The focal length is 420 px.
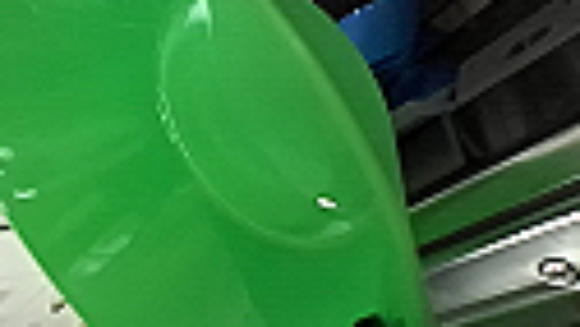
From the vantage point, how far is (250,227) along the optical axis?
0.20m

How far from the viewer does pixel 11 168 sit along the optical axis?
0.676ft

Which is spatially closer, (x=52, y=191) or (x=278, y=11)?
(x=278, y=11)

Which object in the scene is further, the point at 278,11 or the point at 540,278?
the point at 540,278

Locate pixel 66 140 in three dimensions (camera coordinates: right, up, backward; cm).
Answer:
(-10.6, 1.1, -20.7)

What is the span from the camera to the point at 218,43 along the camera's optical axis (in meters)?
0.18

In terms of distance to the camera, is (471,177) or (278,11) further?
(471,177)

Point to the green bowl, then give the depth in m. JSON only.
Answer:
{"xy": [200, 154], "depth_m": 0.207}

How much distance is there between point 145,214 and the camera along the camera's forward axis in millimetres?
210

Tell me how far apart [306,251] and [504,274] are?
0.378ft

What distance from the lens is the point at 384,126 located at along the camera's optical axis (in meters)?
0.10

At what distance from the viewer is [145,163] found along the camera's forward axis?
0.21 m

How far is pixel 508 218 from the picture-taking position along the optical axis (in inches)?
8.08

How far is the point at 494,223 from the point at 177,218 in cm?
16.2

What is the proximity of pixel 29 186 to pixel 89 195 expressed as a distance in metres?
0.03

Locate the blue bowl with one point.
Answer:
(398,43)

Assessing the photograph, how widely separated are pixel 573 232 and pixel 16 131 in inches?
10.42

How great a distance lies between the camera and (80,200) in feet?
0.69

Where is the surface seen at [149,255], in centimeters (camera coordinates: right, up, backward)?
(-6.7, -4.4, -20.8)
